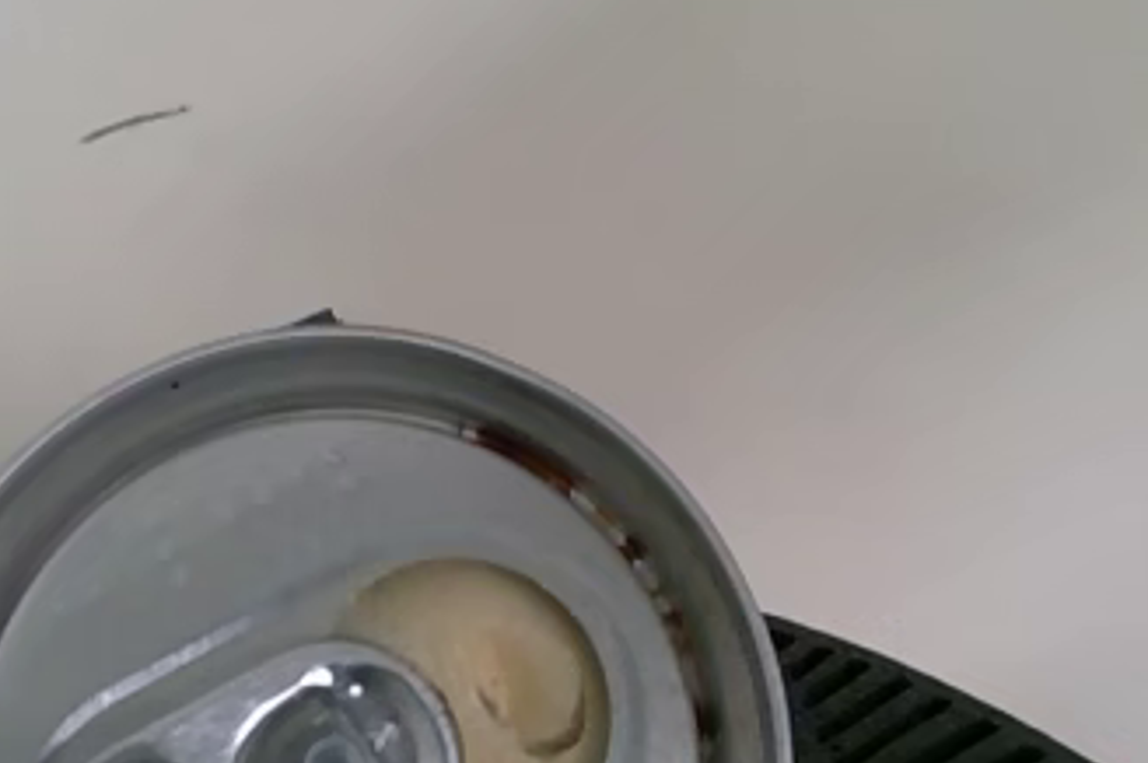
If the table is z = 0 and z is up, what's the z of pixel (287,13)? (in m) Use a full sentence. Relative to the table, the height of pixel (287,13) is 0.000 metres.
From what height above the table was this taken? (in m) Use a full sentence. The lens's height over the table is 0.268 metres.
